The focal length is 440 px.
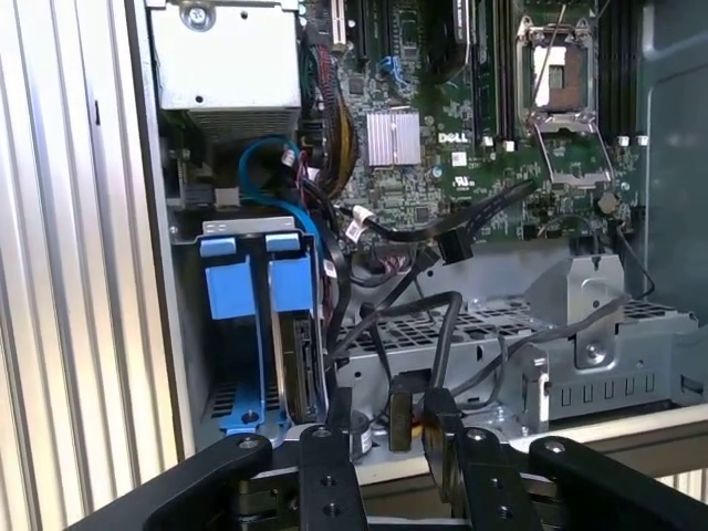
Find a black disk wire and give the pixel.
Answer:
(445, 331)

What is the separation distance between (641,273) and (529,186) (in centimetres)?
14.8

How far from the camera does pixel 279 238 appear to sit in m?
0.211

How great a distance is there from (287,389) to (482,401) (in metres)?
0.146

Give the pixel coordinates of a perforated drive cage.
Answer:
(500, 328)

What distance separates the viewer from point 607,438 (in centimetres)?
25.6

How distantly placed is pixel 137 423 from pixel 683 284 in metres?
0.484

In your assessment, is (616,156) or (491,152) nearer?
(491,152)

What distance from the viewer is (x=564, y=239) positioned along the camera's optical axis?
412 mm

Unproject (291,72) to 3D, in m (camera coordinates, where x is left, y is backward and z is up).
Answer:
(0.029, -0.200, 0.091)

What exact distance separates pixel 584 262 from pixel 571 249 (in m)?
0.106

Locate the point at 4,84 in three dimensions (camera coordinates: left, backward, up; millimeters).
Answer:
(257, -318, 136)

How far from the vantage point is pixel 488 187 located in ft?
1.248

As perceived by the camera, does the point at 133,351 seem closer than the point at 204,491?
No

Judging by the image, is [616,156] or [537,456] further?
[616,156]

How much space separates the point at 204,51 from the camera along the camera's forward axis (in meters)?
0.192

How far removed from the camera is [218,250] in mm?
205

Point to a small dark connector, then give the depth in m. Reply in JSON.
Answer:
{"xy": [405, 412], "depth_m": 0.160}

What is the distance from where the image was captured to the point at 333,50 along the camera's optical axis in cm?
34.0

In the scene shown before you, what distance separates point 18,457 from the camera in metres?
0.346
